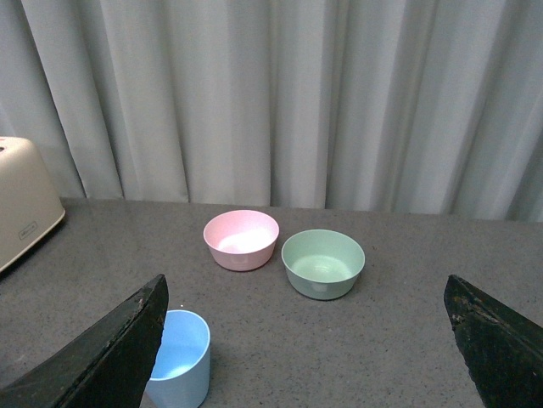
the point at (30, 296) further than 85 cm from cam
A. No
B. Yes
A.
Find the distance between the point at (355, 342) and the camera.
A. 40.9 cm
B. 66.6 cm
A.
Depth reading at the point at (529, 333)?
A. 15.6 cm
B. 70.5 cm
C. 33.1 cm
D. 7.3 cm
D.
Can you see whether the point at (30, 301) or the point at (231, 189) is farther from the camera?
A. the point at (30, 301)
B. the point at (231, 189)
B.
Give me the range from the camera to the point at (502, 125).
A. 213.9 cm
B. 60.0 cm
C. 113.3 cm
B.
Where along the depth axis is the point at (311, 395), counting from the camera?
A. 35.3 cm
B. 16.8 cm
A.
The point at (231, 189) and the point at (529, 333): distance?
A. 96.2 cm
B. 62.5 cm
B.
